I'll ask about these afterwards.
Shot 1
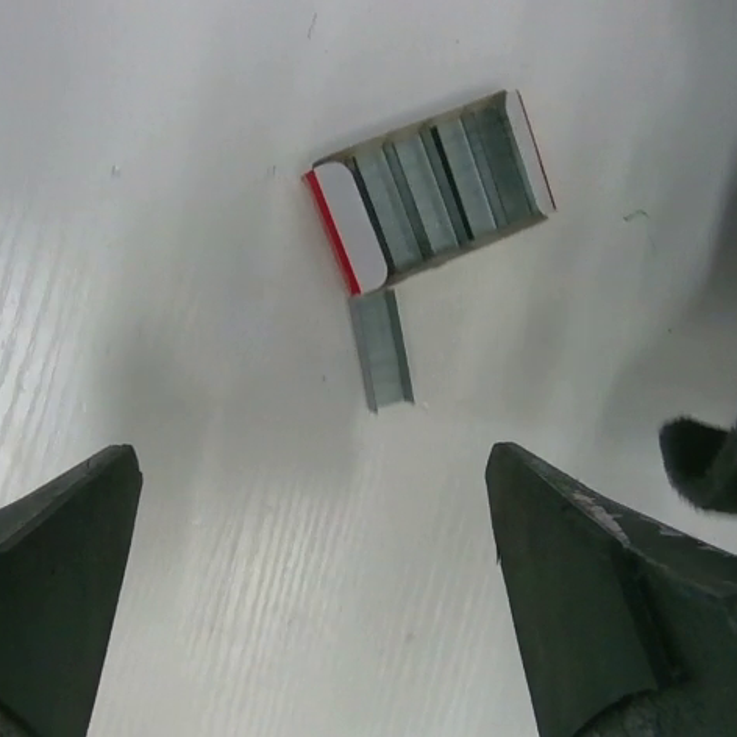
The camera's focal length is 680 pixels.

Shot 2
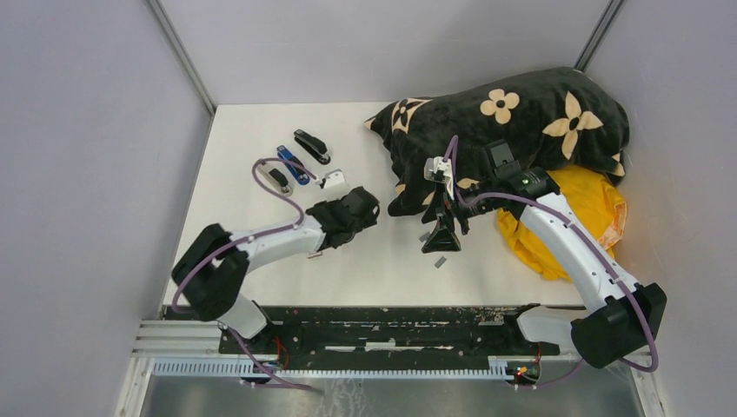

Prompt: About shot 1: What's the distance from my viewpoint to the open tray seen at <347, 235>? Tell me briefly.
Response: About 194 millimeters from the camera.

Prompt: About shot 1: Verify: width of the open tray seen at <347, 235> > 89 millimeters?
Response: No

